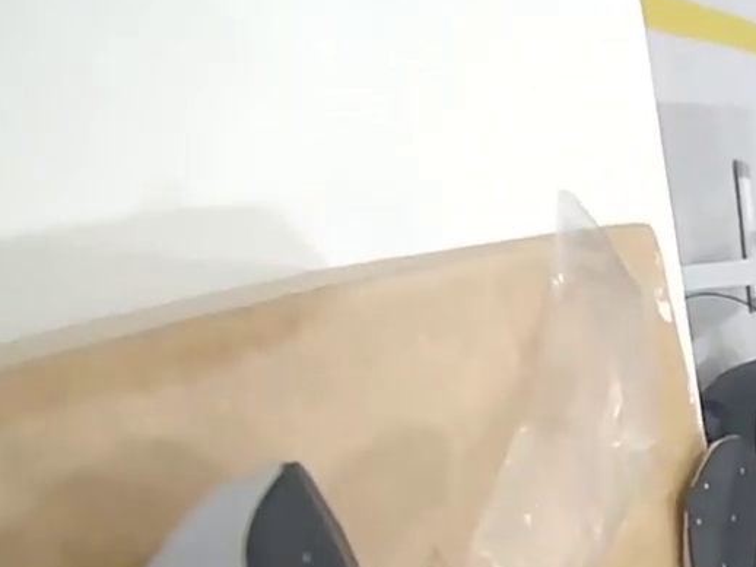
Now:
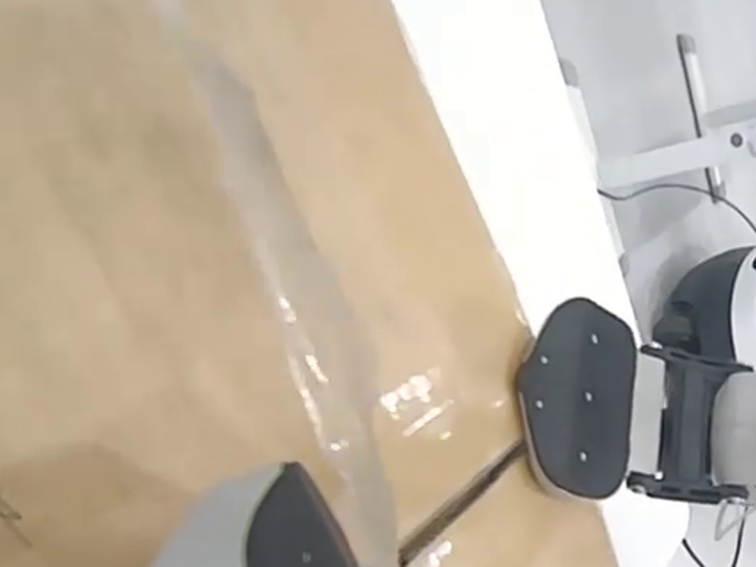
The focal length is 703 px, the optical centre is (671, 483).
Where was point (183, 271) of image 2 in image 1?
[540, 435]
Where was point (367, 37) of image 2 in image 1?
[640, 264]
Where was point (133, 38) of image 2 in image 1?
[536, 281]
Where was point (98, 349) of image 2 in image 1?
[498, 489]
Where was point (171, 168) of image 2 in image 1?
[544, 366]
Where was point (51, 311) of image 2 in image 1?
[482, 463]
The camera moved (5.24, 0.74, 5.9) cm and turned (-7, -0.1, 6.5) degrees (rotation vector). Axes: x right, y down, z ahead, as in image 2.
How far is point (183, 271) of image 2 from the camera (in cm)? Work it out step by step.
Same point in image 1: (540, 435)
Lens distortion: too large to triangulate
Estimated depth ≈ 12.3 cm
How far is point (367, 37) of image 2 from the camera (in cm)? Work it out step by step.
Same point in image 1: (640, 264)
Lens distortion: too large to triangulate
Estimated depth ≈ 15.9 cm
